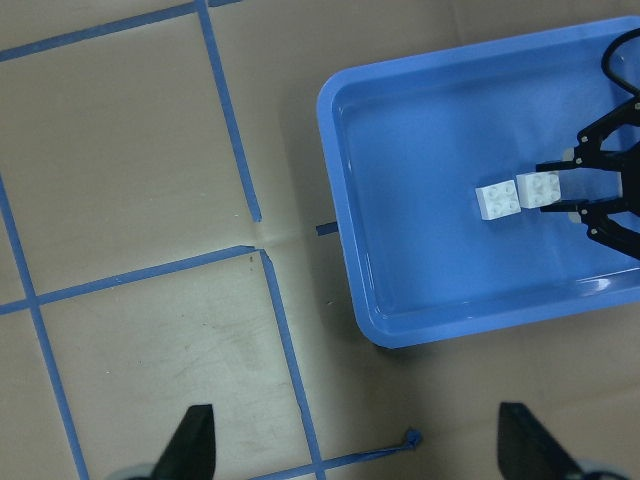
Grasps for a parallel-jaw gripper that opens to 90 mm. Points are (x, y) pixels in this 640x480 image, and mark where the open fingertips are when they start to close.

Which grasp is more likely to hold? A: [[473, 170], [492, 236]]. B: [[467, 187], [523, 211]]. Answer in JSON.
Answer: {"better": "A", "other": "blocked"}

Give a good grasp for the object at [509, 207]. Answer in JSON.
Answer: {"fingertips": [[484, 177], [502, 222]]}

